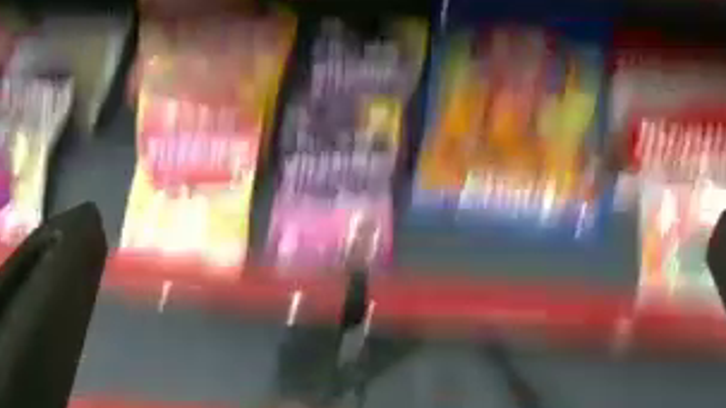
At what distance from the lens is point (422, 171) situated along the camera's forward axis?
0.68 m

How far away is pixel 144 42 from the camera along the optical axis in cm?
78.1

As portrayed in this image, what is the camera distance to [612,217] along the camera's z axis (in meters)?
0.68

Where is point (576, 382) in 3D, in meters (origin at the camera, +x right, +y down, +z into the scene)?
(0.275, 0.233, 0.996)

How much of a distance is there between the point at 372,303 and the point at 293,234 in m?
0.09

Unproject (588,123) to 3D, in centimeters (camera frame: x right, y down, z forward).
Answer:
(19.9, -6.9, 70.2)

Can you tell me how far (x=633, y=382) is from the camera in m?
0.99

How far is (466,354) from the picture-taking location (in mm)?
1004

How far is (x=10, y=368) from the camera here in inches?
3.48

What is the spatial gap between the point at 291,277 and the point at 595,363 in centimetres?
51.0

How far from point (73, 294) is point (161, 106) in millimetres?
623

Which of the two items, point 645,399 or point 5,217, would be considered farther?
point 645,399

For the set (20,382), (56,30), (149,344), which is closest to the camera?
(20,382)

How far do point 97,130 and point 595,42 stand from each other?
47.6 cm

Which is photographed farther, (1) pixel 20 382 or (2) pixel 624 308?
(2) pixel 624 308

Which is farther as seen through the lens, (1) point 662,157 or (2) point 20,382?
(1) point 662,157

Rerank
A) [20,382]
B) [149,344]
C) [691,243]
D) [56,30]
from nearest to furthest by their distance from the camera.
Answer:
[20,382], [691,243], [56,30], [149,344]

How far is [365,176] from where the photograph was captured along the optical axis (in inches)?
27.38

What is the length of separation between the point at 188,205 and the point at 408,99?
0.729 ft

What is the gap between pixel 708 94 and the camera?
712mm

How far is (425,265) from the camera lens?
670 mm

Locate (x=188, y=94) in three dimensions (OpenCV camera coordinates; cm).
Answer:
(-15.8, -9.7, 71.5)

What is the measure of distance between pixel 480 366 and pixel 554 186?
39.9cm
